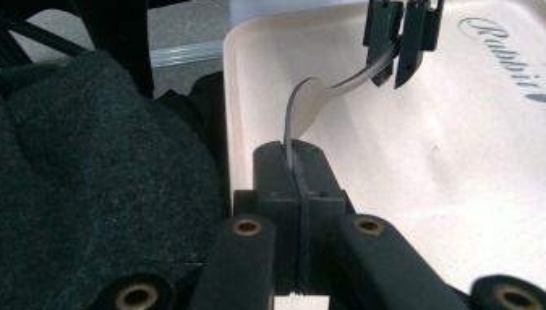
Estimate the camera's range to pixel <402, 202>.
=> 214 mm
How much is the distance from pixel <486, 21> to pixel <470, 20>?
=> 12 mm
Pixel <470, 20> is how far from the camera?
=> 304 mm
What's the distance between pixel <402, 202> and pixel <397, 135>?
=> 50 mm
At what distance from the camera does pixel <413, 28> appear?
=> 162 mm
